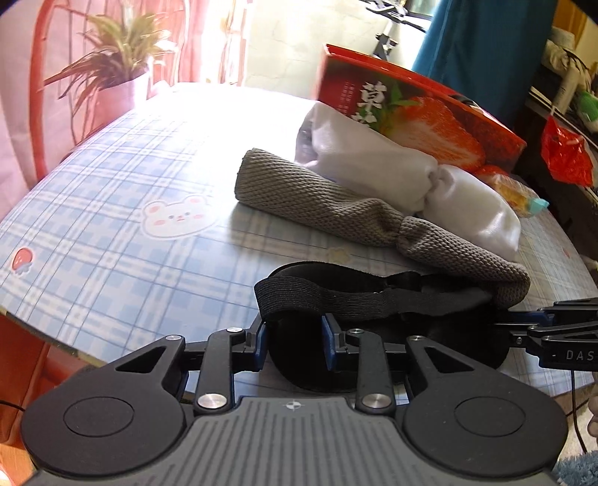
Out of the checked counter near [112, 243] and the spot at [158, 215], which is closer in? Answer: the checked counter near [112, 243]
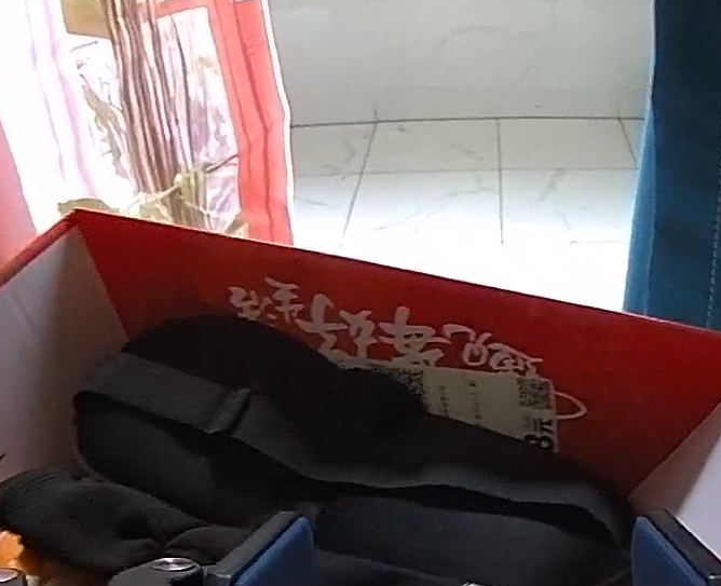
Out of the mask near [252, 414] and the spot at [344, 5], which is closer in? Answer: the mask near [252, 414]
